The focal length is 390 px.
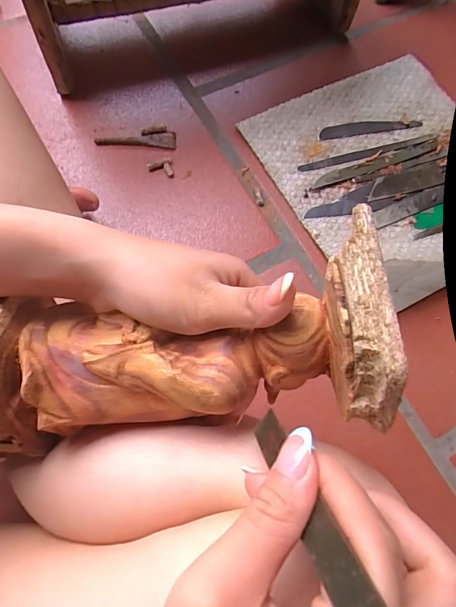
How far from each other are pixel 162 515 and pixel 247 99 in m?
0.531

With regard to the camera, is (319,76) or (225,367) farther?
(319,76)

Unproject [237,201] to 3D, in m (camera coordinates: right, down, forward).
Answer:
(0.011, -0.121, 0.461)

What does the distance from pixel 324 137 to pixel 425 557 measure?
48.8cm

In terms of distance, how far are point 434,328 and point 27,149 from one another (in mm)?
426

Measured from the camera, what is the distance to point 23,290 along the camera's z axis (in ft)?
0.657

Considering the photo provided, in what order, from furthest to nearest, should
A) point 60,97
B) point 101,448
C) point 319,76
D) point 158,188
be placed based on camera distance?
1. point 319,76
2. point 60,97
3. point 158,188
4. point 101,448

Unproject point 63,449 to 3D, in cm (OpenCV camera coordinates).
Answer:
(-9.4, 8.4, 22.2)

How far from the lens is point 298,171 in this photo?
19.09 inches

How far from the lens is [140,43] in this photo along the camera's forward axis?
0.584 metres

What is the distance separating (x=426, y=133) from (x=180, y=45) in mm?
393

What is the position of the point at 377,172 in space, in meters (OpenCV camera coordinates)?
(0.187, -0.165, 0.487)

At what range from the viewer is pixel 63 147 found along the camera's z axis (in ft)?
1.584

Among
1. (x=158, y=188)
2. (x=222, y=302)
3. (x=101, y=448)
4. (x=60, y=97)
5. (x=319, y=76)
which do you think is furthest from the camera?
(x=319, y=76)

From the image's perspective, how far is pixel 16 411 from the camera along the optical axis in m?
0.204

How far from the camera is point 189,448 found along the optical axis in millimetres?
204

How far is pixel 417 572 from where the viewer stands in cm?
12.9

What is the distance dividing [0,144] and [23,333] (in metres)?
0.175

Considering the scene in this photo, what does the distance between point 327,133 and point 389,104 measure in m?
0.106

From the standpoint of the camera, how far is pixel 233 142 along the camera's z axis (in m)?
0.505

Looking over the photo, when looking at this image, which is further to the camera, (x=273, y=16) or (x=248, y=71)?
(x=273, y=16)

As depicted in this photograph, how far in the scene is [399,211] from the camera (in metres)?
0.466

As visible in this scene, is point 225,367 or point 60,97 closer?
point 225,367
